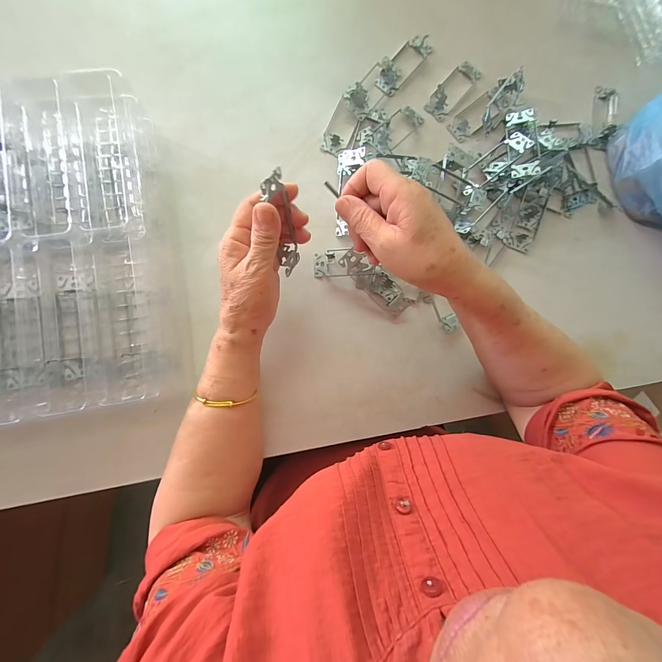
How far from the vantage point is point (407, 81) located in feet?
1.431

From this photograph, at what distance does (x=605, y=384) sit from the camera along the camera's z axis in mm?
308

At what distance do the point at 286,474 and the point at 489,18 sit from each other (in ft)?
2.500

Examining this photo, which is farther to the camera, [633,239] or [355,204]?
[633,239]

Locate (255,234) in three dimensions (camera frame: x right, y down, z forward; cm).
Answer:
(-6.7, -8.5, 26.8)

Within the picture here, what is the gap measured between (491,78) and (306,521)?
62.6 cm

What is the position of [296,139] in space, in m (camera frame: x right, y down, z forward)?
(-0.047, -0.265, 0.416)

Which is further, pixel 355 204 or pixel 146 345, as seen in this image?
pixel 146 345

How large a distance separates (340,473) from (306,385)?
0.131 meters

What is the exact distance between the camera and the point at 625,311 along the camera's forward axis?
0.435 m

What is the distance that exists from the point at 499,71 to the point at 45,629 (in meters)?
1.416

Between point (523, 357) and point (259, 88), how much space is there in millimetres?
476

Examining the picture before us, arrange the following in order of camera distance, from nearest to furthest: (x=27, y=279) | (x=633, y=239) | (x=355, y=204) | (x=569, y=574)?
1. (x=569, y=574)
2. (x=355, y=204)
3. (x=27, y=279)
4. (x=633, y=239)

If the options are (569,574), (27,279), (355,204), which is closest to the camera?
(569,574)

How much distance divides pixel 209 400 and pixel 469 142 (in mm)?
490

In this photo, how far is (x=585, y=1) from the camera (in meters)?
0.464

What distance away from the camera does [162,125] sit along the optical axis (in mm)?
384

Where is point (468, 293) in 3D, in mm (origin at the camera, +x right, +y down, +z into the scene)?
(118, -32, 258)

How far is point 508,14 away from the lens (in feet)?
1.555

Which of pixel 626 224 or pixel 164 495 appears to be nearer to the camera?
pixel 164 495

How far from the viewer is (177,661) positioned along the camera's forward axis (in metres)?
0.185

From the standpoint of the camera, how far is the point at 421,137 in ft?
1.404

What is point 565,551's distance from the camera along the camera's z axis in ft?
0.610
